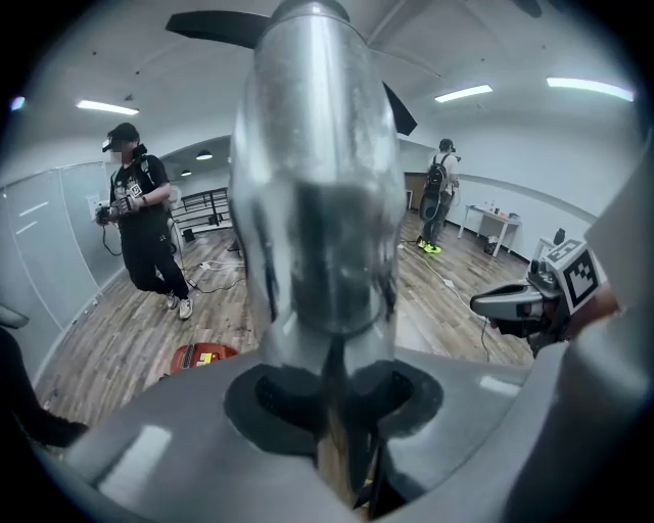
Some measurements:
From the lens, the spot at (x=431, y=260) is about 1961 millimetres away.
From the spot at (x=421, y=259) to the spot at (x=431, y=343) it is 1362 millimetres.
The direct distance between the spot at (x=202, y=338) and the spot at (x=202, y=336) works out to 23 millimetres.
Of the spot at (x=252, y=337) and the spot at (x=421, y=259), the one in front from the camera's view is the spot at (x=252, y=337).
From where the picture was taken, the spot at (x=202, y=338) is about 952 millimetres away.
